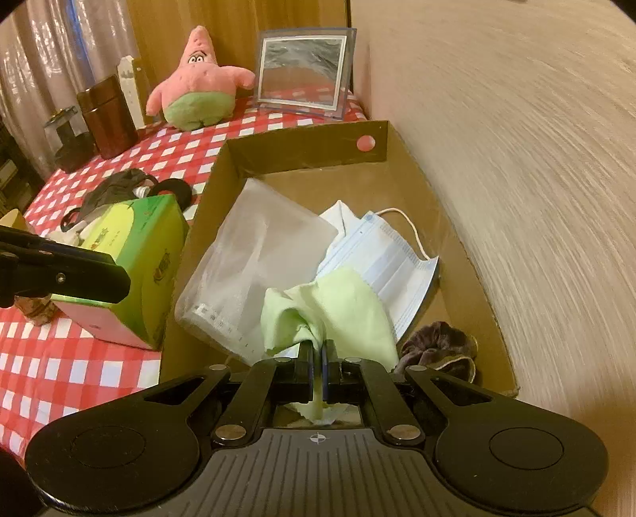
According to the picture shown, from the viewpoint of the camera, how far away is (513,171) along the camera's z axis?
13.0cm

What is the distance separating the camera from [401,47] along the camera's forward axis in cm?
25.6

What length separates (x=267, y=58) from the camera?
0.474m

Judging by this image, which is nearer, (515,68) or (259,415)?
(259,415)

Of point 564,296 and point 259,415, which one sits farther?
point 564,296

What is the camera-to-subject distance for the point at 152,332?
23.4cm

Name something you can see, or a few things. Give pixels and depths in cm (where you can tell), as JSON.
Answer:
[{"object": "green tissue box", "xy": [135, 247], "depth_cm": 21.4}, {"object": "pink star plush", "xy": [199, 84], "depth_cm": 46.3}, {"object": "dark scrunchie", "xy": [437, 346], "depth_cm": 19.1}, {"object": "light green cloth", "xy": [342, 306], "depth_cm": 22.3}, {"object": "clear plastic bag", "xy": [258, 255]}, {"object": "blue face mask", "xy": [394, 263], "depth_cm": 25.2}]

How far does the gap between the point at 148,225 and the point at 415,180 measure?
0.849 feet

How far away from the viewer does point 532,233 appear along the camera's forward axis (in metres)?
0.123

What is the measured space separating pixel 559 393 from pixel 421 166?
0.249 meters

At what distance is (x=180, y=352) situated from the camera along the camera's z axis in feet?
0.609

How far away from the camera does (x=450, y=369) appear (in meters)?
0.165

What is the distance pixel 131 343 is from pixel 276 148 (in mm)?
288

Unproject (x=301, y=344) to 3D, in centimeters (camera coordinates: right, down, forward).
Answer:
(-0.8, 3.6, 14.8)

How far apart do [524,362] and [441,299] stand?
0.116 metres

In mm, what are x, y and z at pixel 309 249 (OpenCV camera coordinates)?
(-7, -22, 254)

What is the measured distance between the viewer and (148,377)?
0.226 meters

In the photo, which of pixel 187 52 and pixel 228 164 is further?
pixel 187 52
